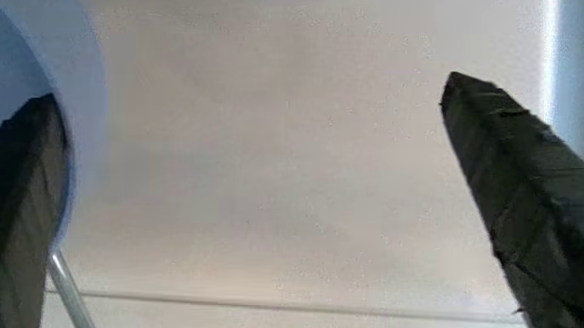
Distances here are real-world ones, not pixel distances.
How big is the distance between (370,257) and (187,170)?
0.124 m

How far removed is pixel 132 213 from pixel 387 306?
17.7 cm

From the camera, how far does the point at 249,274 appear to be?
1.242ft

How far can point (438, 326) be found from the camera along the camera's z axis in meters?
0.380

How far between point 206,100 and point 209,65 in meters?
0.022

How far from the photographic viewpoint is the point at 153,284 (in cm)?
40.0

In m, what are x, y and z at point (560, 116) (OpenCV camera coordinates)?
(0.120, -0.022, 0.266)

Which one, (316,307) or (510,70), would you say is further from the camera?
(316,307)

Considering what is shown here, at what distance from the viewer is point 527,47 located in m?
0.256

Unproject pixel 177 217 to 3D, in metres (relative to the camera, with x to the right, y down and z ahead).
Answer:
(-0.076, 0.035, 0.357)

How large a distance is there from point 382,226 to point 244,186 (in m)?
0.084

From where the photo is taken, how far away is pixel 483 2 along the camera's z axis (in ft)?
0.816

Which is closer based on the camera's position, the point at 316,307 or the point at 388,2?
the point at 388,2

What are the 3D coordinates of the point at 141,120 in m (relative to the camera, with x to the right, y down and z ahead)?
(-0.089, -0.025, 0.315)

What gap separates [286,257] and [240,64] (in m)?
0.139

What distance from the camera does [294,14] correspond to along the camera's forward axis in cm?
26.4

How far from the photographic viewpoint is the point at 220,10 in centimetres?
26.8

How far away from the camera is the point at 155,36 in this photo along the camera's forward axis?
0.282 meters

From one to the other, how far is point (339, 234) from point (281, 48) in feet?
0.411

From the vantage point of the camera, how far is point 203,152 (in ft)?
1.057
